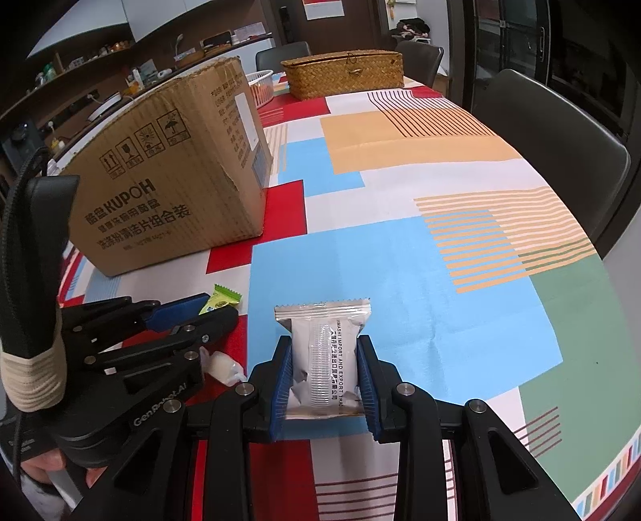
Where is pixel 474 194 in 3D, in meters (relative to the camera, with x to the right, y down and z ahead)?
(0.148, -0.081, 0.203)

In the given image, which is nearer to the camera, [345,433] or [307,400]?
[307,400]

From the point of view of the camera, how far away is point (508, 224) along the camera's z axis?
177mm

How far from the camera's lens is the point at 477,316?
142 millimetres

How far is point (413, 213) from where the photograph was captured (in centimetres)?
20.0

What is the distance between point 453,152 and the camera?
0.806ft

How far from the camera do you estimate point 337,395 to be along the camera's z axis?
9.2 cm

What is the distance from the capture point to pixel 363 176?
0.783 feet

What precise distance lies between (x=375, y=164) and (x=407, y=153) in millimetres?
47

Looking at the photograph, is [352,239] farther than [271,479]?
Yes

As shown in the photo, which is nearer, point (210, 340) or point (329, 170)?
point (210, 340)

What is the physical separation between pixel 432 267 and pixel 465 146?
0.690 feet

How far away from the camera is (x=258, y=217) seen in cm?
20.1

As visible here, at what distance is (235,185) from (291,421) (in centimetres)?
16.1

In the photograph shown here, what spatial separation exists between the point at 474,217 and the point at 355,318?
0.518 ft

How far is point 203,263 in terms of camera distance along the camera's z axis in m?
0.210

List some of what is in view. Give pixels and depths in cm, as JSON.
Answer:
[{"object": "white basket", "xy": [261, 86], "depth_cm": 42.1}, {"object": "woven basket", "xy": [344, 76], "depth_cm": 39.1}, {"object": "silver snack packet", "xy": [324, 353], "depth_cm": 10.0}, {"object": "colourful tablecloth", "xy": [400, 256], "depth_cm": 17.9}]

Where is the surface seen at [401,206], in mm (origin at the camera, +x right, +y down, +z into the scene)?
(68, -62, 207)
